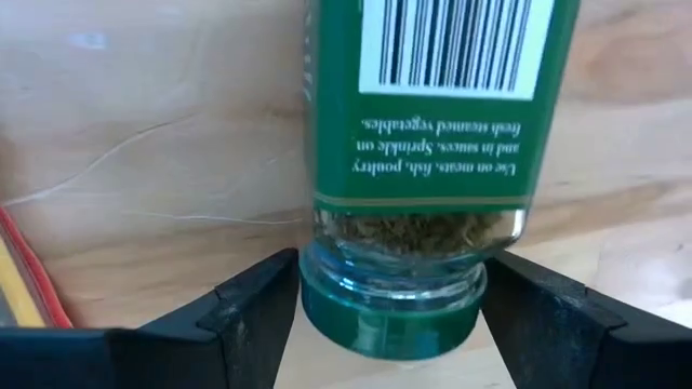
Query: With y measured downward from the top of the image, whose center has the higher y number, the green lid or the green-lidded spice jar?
Result: The green lid.
Query: Scanning the photo from top to bottom, do you reach the green-lidded spice jar before the green lid?
Result: Yes.
